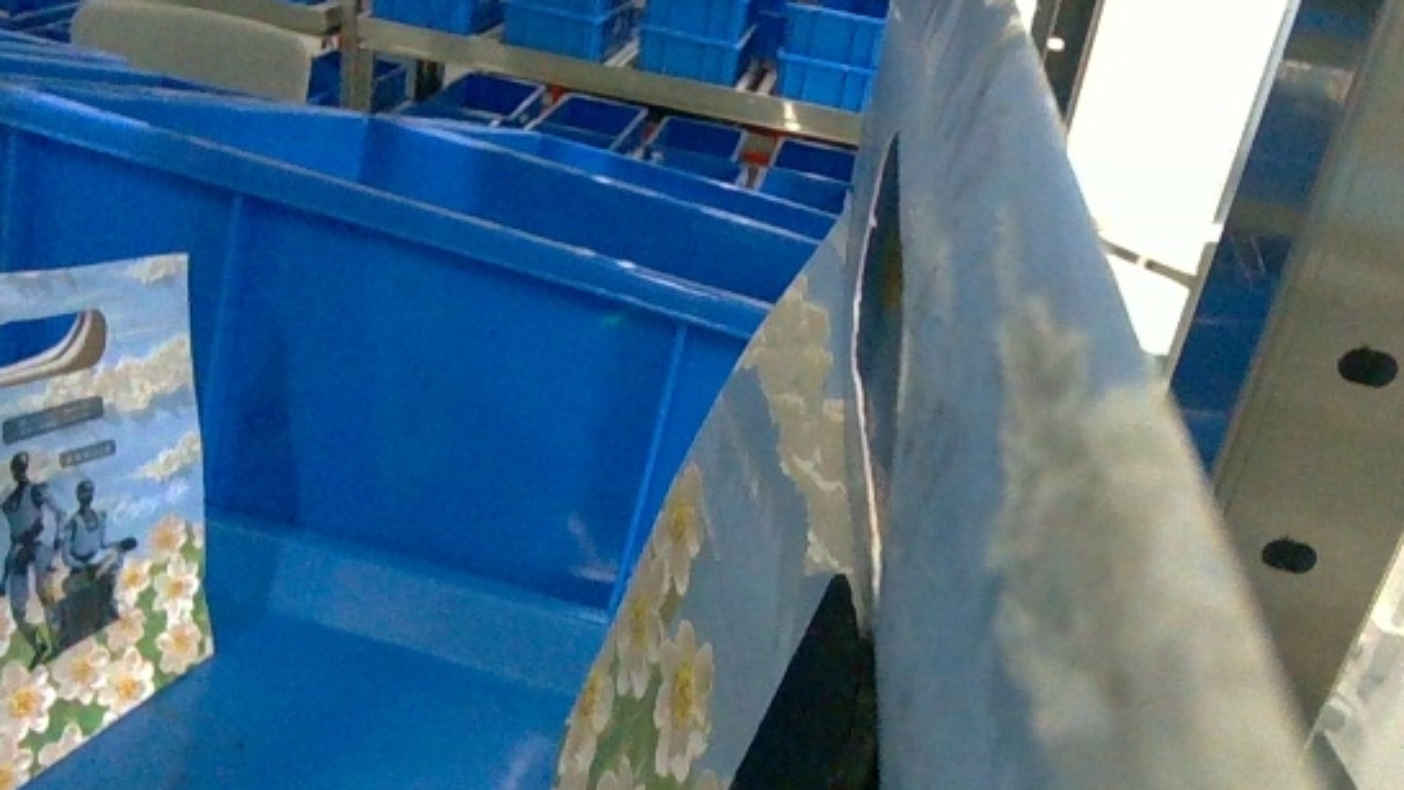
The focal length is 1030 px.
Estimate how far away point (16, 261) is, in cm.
43.3
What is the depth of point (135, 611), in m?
0.343
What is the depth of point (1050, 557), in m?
0.063
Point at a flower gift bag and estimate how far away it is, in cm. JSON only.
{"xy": [70, 487], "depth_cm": 31.0}
